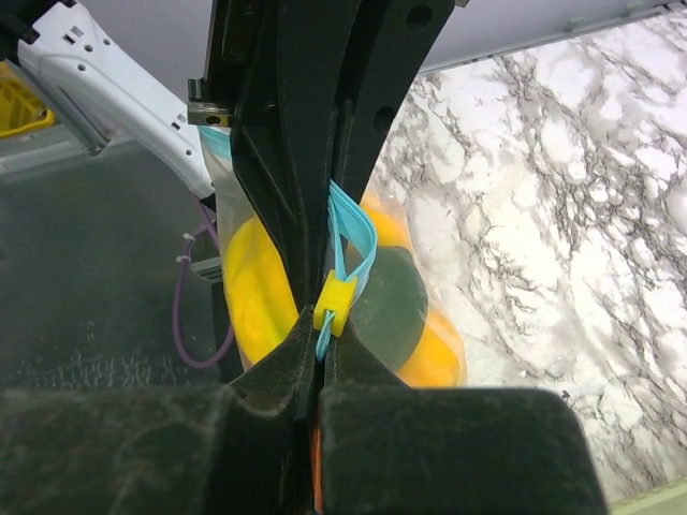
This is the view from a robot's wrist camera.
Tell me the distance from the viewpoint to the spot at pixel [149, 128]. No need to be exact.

39 centimetres

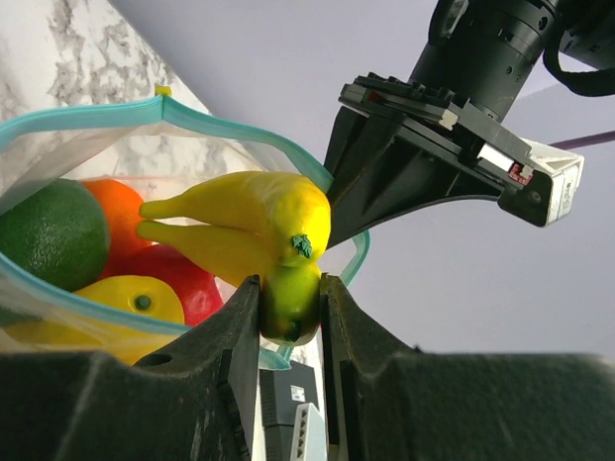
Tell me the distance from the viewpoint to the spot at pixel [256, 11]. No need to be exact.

63 centimetres

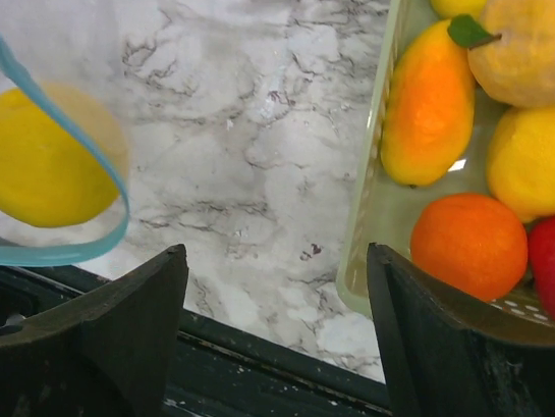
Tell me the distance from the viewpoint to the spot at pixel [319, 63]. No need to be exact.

33 centimetres

